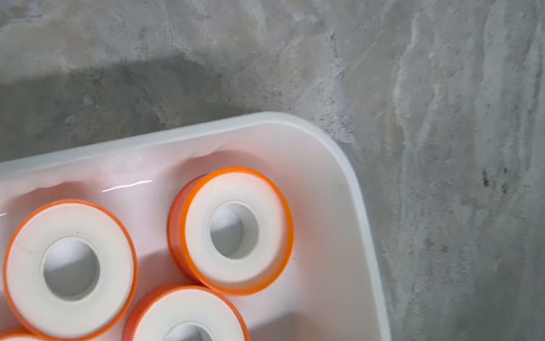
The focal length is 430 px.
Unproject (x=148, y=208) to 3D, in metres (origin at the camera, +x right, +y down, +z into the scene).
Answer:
(-0.076, 0.022, 0.259)

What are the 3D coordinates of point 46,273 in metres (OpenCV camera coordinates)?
(-0.128, 0.055, 0.221)

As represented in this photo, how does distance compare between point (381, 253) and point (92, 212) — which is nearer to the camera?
point (92, 212)

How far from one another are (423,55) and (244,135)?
18.6 centimetres

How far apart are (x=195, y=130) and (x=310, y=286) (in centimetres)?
13.2

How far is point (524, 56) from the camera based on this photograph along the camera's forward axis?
414 mm

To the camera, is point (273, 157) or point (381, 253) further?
point (381, 253)

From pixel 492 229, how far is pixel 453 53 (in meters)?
0.12

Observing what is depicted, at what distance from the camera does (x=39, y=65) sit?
0.784 ft

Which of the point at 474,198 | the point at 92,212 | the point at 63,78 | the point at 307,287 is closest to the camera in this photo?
the point at 92,212

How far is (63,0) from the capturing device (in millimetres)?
250

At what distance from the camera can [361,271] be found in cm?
26.0

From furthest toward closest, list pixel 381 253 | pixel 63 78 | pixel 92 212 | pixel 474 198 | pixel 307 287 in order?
pixel 474 198, pixel 381 253, pixel 307 287, pixel 63 78, pixel 92 212

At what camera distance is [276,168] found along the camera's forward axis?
278mm

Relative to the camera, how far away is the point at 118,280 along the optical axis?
225 millimetres

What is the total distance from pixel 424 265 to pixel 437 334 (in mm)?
46

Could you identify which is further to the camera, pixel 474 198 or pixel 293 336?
pixel 474 198

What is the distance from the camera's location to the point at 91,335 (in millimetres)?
212

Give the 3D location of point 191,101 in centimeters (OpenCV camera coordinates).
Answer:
(-5.4, -4.2, 28.3)

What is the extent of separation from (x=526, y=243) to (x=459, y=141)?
0.09 metres

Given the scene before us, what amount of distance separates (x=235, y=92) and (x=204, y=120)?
0.094 ft

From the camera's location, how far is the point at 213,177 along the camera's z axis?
0.25 m

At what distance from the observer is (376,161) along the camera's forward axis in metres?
0.34
